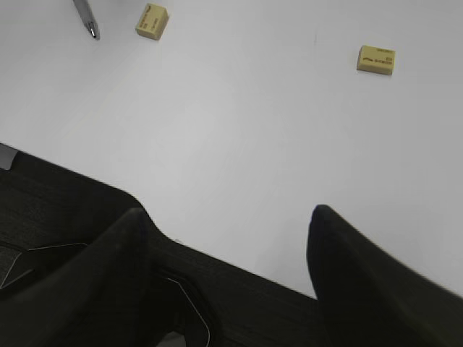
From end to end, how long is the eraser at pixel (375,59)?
Maybe 3.2 cm.
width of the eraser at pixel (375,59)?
It measures about 2.2 cm.
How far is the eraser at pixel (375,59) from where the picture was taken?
Approximately 33.9 cm.
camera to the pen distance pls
36.6 cm.
